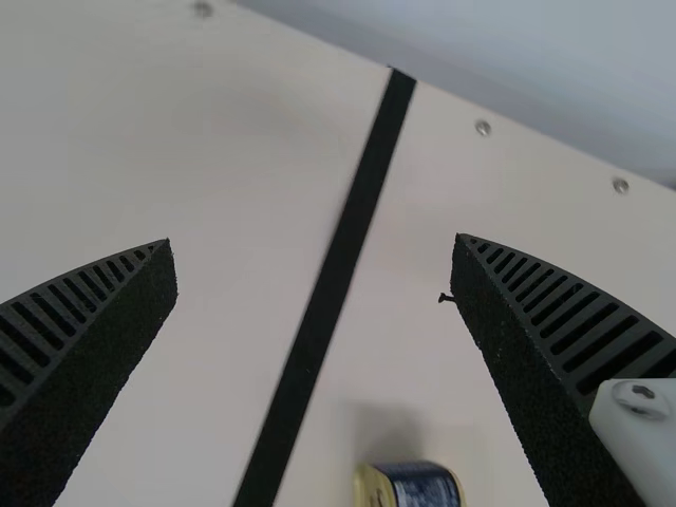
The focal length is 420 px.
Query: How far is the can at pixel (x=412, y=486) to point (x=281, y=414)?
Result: 9.2 centimetres
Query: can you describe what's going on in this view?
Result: two dark, ridged gripper fingers are open over a pale surface with a black strip running across it. a blue and yellow can is partly in view at the bottom edge, and a few screw heads show near the far edge of the surface. the gripper isn't holding anything.
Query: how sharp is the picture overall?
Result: a bit soft and blurry
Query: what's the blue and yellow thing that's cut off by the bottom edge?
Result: a can, looks like a spam tin
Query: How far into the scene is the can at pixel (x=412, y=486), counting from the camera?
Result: The can at pixel (x=412, y=486) sits about 22.3 centimetres away.
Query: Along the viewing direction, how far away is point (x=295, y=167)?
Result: Depth: 31.5 centimetres.
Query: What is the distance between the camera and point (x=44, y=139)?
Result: Approximately 28.9 centimetres.
